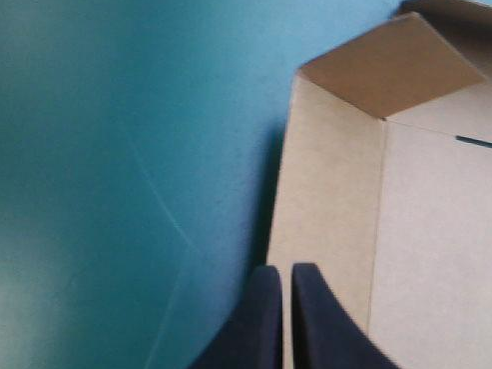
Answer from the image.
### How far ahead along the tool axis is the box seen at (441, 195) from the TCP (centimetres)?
25.4

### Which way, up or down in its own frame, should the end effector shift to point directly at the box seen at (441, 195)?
down

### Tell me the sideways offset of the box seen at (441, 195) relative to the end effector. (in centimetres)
right 12.6

